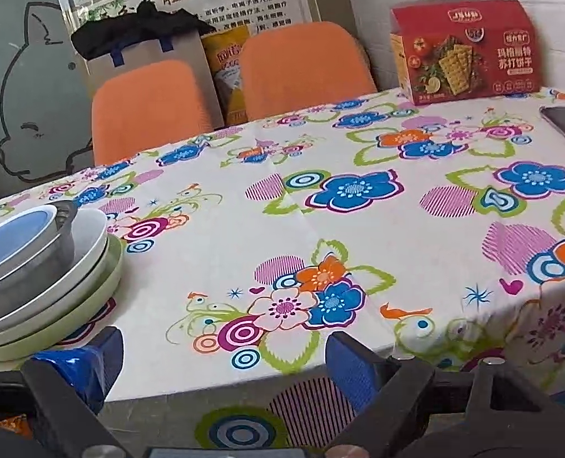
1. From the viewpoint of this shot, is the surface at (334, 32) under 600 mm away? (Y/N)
N
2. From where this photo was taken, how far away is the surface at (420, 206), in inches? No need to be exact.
about 13 in
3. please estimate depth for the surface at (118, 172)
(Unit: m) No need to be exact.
about 0.64 m
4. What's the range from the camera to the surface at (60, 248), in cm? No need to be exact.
about 28 cm
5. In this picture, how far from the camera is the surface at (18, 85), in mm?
about 1458 mm
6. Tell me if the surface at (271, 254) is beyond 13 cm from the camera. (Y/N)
Y
